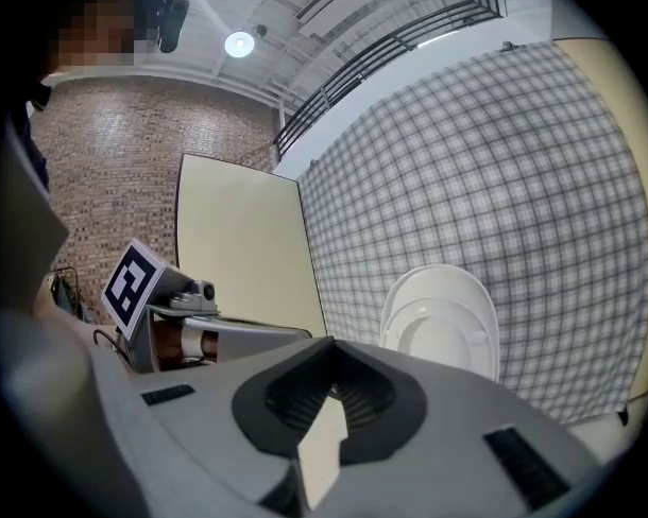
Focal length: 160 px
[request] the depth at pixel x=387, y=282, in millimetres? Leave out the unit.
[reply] 734
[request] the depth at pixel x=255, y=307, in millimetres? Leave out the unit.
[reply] 914
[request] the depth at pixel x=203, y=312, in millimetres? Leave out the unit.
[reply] 142
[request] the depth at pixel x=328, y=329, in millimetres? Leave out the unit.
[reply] 1214
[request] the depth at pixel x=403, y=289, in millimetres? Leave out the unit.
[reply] 479
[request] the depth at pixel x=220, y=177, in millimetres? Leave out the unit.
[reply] 855
